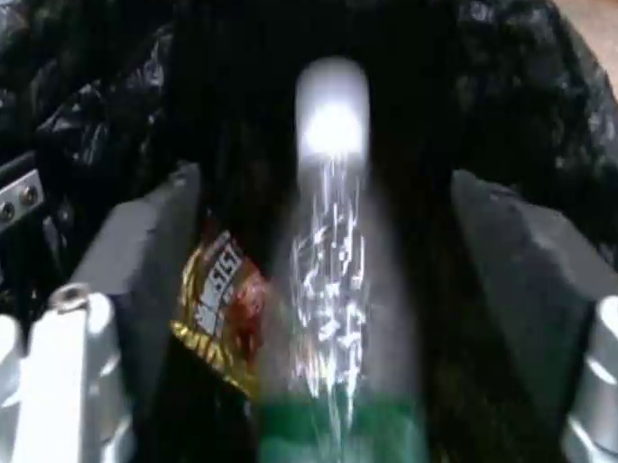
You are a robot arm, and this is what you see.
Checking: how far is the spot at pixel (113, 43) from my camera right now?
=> Approx. 17.3 centimetres.
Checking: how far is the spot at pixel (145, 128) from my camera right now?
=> Approx. 18.4 centimetres.
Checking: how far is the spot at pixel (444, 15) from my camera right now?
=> Approx. 17.7 centimetres.
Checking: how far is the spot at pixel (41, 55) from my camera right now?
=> Approx. 15.5 centimetres.
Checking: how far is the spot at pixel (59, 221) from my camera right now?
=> Approx. 16.6 centimetres.
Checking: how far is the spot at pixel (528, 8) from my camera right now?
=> Approx. 16.8 centimetres.
